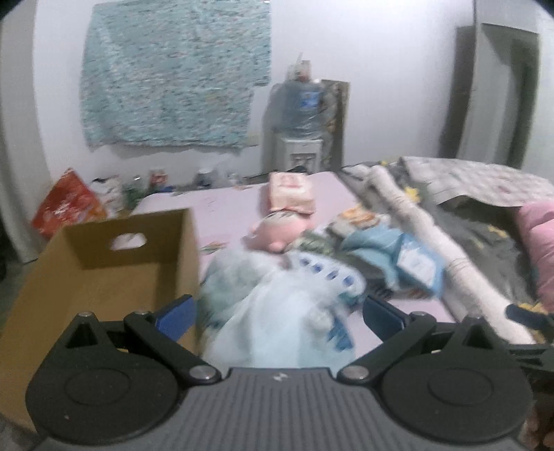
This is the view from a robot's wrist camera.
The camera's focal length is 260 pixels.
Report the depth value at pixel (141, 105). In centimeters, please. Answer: 135.8 cm or so.
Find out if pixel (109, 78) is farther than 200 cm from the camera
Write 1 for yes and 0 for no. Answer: 0
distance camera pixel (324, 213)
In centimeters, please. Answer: Roughly 63.8 cm.
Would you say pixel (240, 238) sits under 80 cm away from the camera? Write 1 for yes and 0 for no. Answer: 1
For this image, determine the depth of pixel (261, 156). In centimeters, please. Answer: Maybe 183.4 cm.
